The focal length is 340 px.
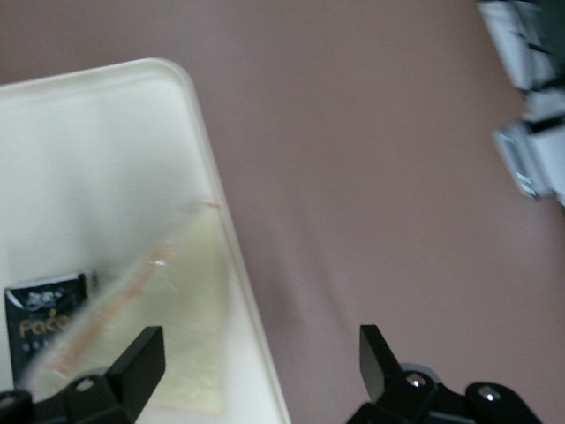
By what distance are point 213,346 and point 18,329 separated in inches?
5.32

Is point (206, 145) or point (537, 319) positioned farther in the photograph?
point (537, 319)

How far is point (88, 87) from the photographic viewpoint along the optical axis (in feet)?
0.970

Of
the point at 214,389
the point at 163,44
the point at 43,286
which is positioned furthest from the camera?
the point at 163,44

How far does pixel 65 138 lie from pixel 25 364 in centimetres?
17.6

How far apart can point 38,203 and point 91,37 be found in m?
0.157

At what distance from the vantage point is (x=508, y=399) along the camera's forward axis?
0.087 meters

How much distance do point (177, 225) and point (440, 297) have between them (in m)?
0.248

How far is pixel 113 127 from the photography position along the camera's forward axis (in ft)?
0.963

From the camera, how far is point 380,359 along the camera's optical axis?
0.362 feet

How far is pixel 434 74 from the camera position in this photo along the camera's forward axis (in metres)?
0.354

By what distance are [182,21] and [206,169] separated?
14.8 cm

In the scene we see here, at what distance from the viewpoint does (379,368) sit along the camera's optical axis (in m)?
0.108

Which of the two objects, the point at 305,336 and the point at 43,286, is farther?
the point at 305,336

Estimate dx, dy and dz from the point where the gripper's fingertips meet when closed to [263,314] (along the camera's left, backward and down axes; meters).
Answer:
(0.010, -0.135, 0.034)

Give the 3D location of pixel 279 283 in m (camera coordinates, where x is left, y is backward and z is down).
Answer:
(0.006, -0.296, 0.061)

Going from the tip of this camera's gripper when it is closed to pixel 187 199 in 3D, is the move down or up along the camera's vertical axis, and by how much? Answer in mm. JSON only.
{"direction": "up", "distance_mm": 65}

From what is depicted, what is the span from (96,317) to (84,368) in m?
0.034

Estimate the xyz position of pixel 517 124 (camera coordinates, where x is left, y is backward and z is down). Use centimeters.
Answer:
(-24.6, -35.8, -9.4)

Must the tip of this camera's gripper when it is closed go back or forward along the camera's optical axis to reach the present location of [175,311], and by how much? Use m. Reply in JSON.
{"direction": "forward", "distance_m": 0.106}

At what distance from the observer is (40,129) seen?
11.18 inches

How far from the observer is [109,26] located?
1.016 ft

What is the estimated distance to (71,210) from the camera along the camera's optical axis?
27.7 centimetres

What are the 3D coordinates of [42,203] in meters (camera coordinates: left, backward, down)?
(0.199, -0.275, -0.007)

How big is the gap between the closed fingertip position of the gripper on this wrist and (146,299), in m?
0.137

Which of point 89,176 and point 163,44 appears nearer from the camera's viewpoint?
point 89,176

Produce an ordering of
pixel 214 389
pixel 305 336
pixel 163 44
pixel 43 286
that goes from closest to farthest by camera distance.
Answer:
pixel 43 286, pixel 214 389, pixel 305 336, pixel 163 44
